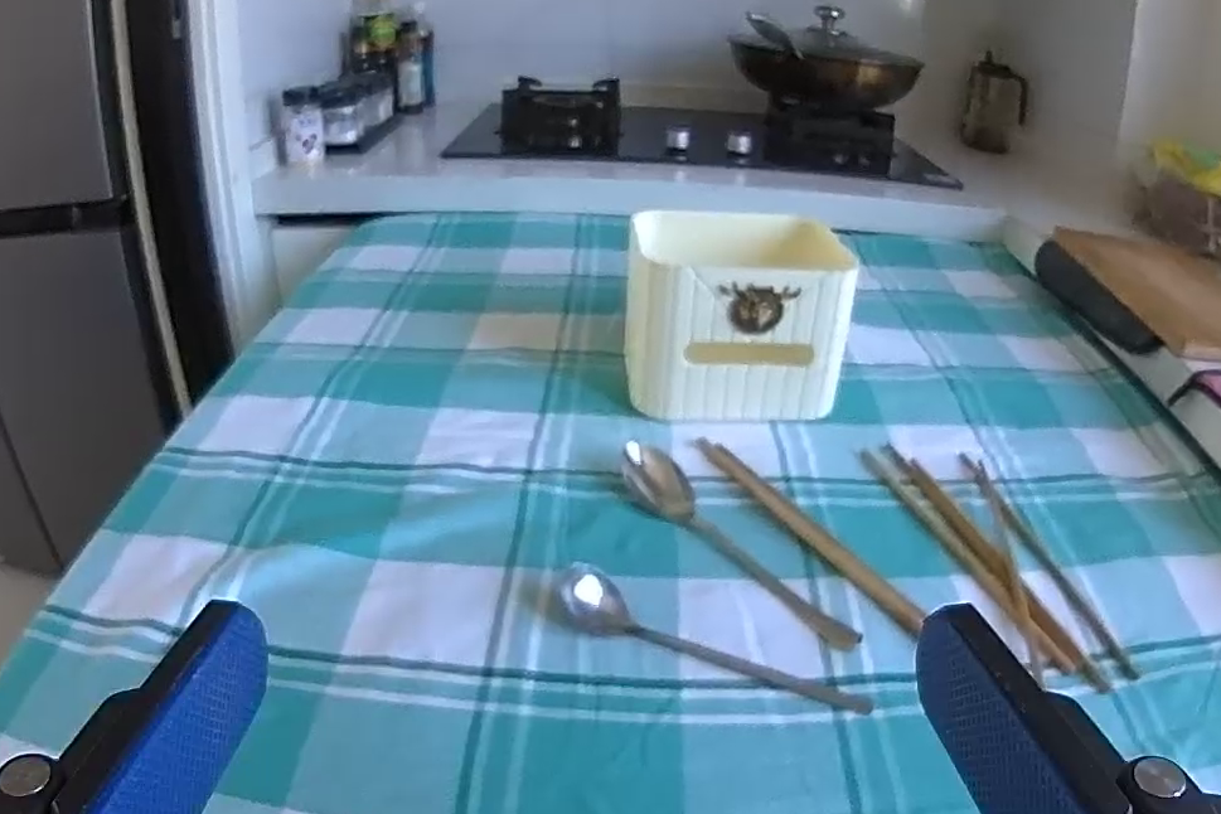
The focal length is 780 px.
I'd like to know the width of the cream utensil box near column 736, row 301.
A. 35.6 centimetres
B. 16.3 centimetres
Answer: B.
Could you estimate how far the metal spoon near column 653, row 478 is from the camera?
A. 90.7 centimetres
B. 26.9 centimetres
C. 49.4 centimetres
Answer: C.
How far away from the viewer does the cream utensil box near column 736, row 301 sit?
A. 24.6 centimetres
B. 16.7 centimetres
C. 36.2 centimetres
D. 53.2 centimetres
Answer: D.
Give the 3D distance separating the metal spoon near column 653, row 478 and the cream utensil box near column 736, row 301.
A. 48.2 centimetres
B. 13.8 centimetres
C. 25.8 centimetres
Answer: B.
